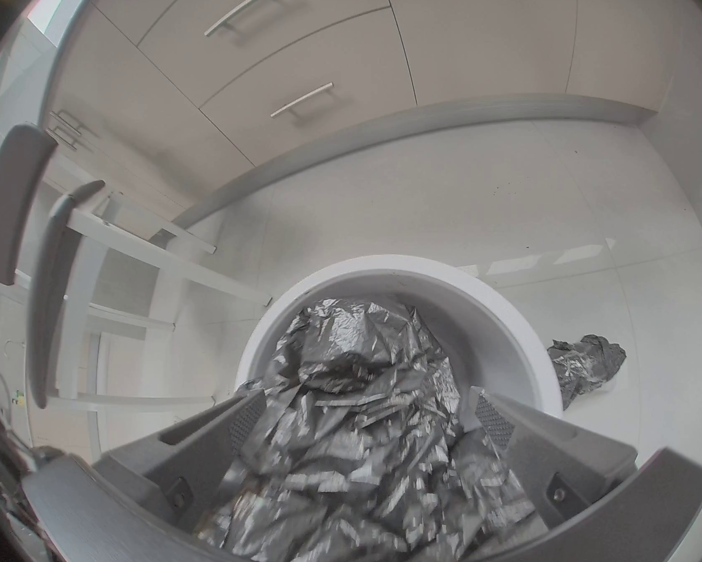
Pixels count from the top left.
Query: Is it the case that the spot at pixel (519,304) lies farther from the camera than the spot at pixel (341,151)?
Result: No
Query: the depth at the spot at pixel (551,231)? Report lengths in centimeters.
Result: 30.3cm
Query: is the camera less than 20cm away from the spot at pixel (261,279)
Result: No
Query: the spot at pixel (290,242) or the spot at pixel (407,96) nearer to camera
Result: The spot at pixel (407,96)
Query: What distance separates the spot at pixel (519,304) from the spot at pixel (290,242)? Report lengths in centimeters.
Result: 51.9cm
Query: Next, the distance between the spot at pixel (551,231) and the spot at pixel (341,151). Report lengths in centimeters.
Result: 56.5cm
